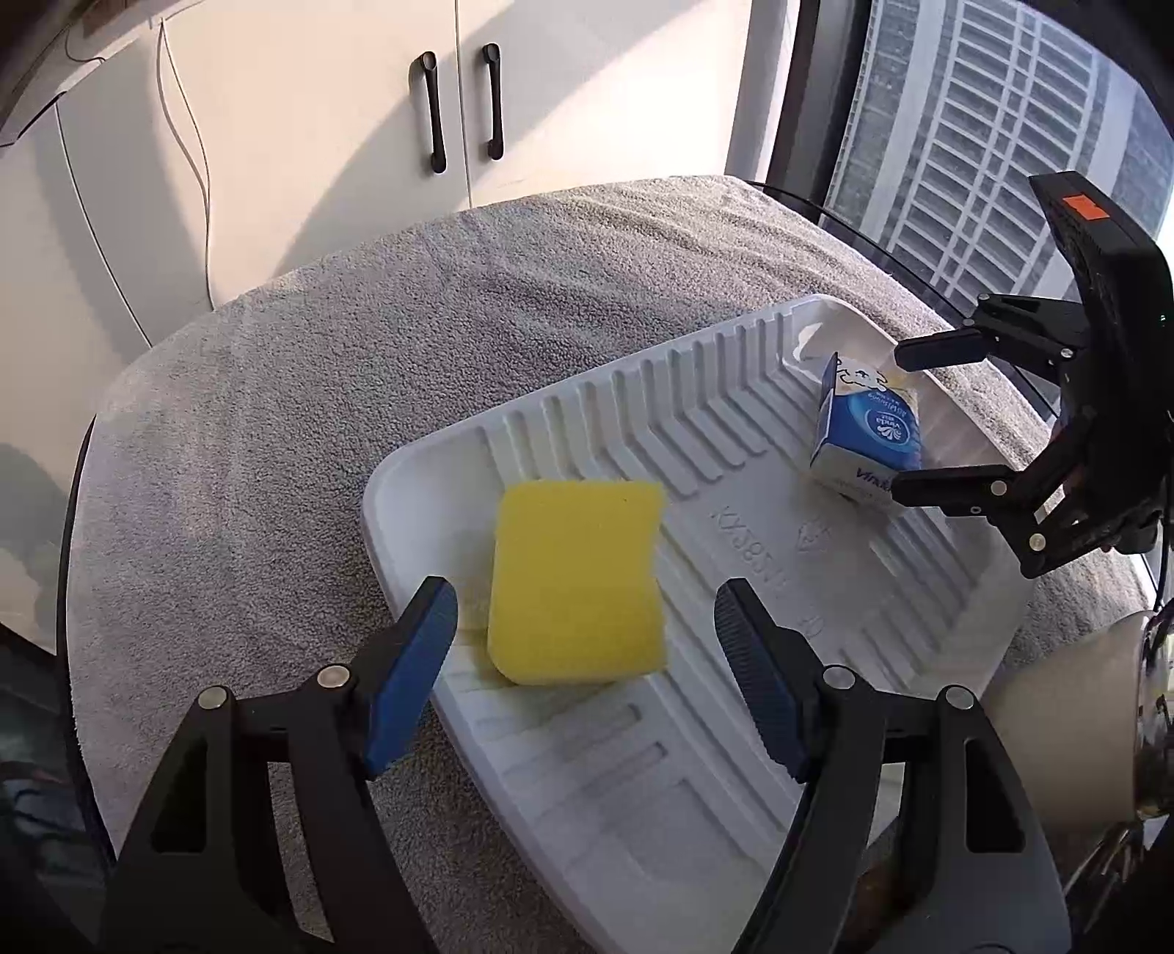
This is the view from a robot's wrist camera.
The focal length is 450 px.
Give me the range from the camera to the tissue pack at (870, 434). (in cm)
About 17.0 cm from the camera.
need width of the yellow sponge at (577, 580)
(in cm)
5.0 cm or so.
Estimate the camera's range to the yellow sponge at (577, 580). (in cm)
Its depth is about 13.2 cm.
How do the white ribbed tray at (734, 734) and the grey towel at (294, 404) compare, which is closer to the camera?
the white ribbed tray
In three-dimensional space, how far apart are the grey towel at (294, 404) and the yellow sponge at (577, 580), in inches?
Approximately 7.2 in.
